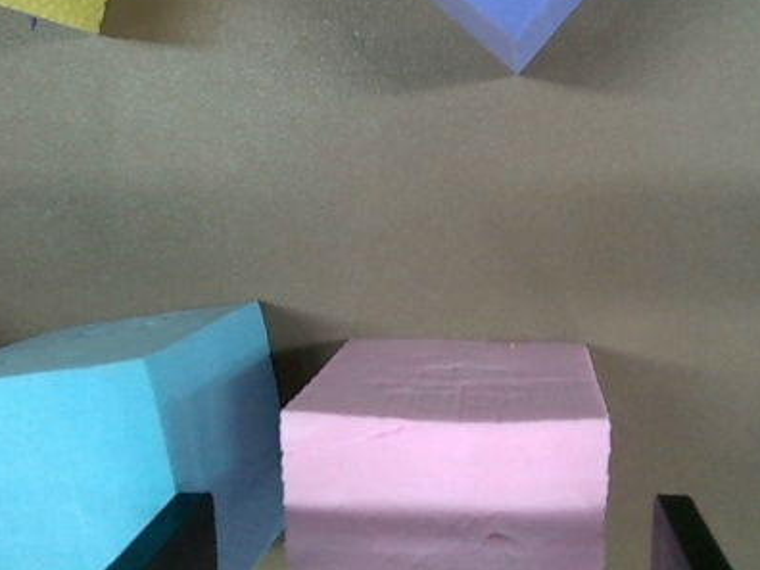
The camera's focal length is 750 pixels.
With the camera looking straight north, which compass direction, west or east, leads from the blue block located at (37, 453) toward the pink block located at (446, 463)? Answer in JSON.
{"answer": "east"}

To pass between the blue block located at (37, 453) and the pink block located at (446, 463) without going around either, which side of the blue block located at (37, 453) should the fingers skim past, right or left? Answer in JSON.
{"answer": "right"}

